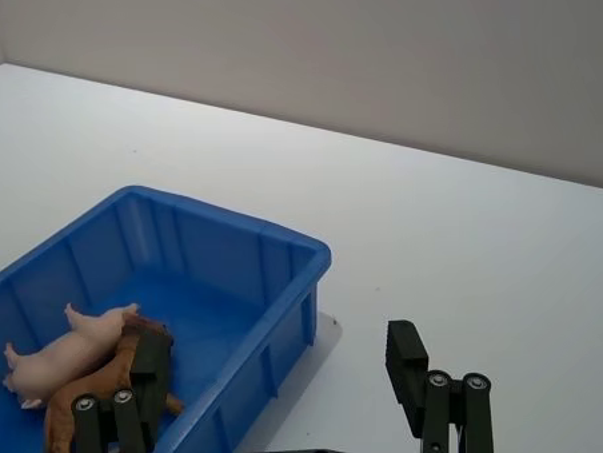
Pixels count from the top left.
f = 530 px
Question: Would you say the pig located at 64,356 sits under 51 cm away from the camera? Write 1 for yes and 0 for no.
Answer: 1

Question: Would you say the spot at 292,366 sits under 84 cm away from the camera? Write 1 for yes and 0 for no.
Answer: 1

Question: Would you say the spot at 244,426 sits under 49 cm away from the camera? Write 1 for yes and 0 for no.
Answer: 1

Question: Would you say the spot at 123,112 sits under 50 cm away from the camera? Write 1 for yes and 0 for no.
Answer: 0

Question: Would you say the spot at 571,63 sits under 20 cm away from the camera? Write 1 for yes and 0 for no.
Answer: 0

Question: Would you say the spot at 82,226 sits under 16 cm away from the camera? Write 1 for yes and 0 for no.
Answer: 0

